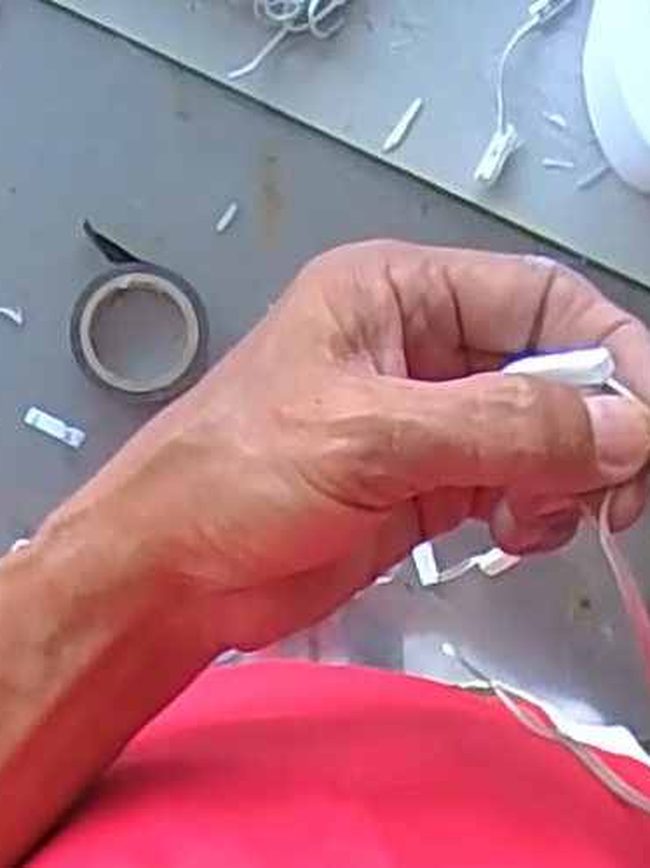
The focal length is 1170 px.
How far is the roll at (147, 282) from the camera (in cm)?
48.3
